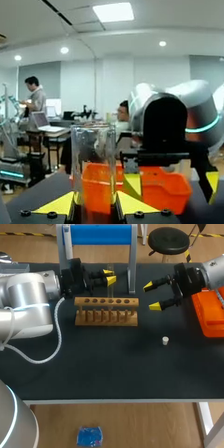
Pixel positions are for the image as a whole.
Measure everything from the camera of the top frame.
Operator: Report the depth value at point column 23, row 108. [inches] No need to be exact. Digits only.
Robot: 123
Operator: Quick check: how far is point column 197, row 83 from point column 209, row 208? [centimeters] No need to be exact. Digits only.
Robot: 32
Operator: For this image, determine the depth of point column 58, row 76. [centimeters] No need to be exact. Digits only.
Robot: 568
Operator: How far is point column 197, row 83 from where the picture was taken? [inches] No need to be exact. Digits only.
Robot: 17
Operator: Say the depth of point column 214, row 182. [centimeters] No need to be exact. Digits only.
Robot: 21
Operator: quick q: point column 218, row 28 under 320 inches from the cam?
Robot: Yes
